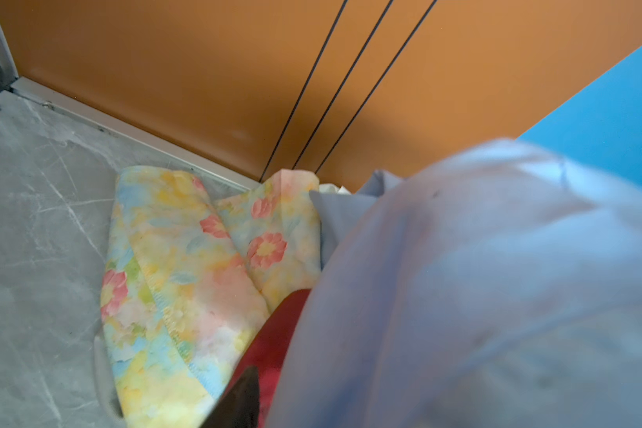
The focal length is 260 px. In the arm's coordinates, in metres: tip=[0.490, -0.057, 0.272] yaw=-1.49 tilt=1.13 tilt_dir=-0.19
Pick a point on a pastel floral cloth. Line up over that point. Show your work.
Pastel floral cloth: pixel (171, 286)
Spot straight below the gripper: (209, 410)
Offset right in the picture: about -0.066 m
Offset up in the picture: about 0.086 m
Picture right, in the arm's axes = (cos(yaw), sin(yaw)) = (cos(-1.49), sin(-1.49)) = (0.081, -0.997)
Picture up, in the arm's axes = (-sin(yaw), cos(yaw)) = (0.997, 0.081)
Move = offset right * picture right + offset up * picture up = -0.066 * (0.081, -0.997) + 0.086 * (0.997, 0.081) = (0.080, 0.073) m
Goal = tip + move = (0.490, -0.057) + (0.080, 0.073) = (0.570, 0.016) m
Length of the move = sqrt(0.080^2 + 0.073^2) = 0.108 m
Lined up already (within 0.02 m)? 0.108 >= 0.02, so no
